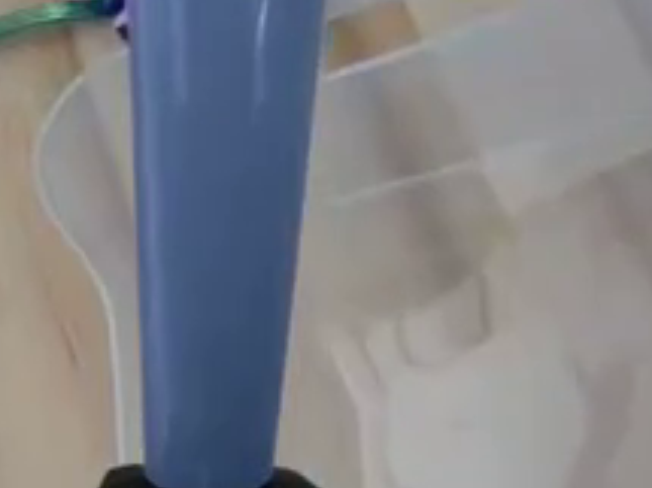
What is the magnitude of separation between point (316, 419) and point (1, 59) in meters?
0.17

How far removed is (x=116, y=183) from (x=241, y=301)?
0.21 m

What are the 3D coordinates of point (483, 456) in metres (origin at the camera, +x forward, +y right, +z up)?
(0.231, 0.035, -0.048)

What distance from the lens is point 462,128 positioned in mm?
255

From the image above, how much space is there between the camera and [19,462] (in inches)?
10.81

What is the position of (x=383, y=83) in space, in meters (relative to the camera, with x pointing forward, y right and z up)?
(0.266, 0.013, 0.041)

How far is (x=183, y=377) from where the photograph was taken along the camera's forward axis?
88 millimetres

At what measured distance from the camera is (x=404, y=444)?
0.24 m

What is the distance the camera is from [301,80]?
0.08 meters

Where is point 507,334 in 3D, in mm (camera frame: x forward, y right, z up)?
(237, 40, -21)

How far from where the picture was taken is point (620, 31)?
0.25 metres

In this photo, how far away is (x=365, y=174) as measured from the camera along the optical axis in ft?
0.86

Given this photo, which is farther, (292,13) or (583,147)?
(583,147)

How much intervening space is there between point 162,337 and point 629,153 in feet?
0.57

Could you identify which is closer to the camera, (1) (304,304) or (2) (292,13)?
(2) (292,13)

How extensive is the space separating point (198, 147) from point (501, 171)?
0.581 ft

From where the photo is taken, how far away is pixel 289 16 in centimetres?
7.7

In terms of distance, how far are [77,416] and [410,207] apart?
0.11m

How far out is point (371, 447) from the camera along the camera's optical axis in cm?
24.0

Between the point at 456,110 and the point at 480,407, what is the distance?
7.4 cm
